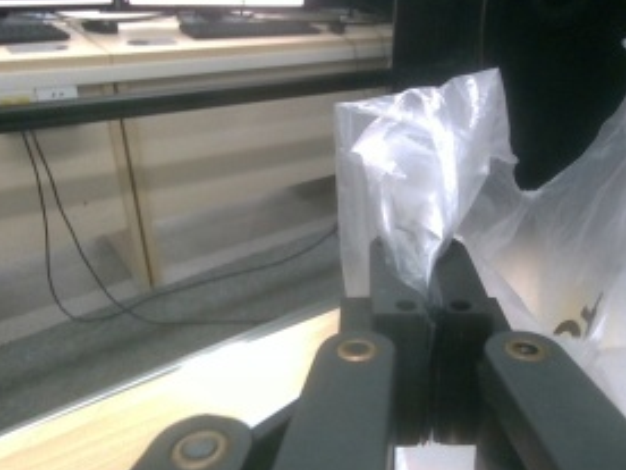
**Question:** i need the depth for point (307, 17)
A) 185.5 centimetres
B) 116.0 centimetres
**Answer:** A

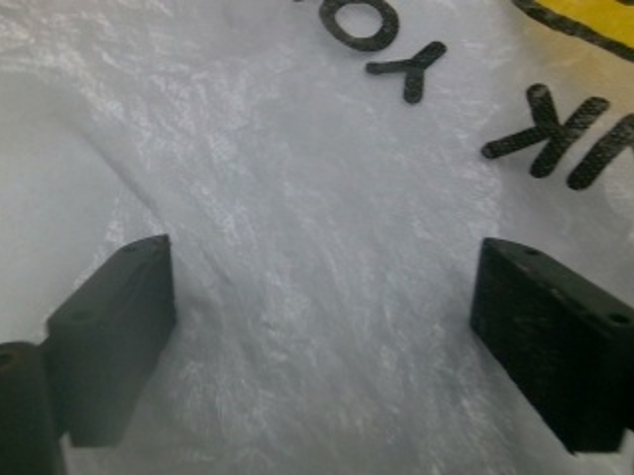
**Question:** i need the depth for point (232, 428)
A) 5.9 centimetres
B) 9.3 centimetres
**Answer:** B

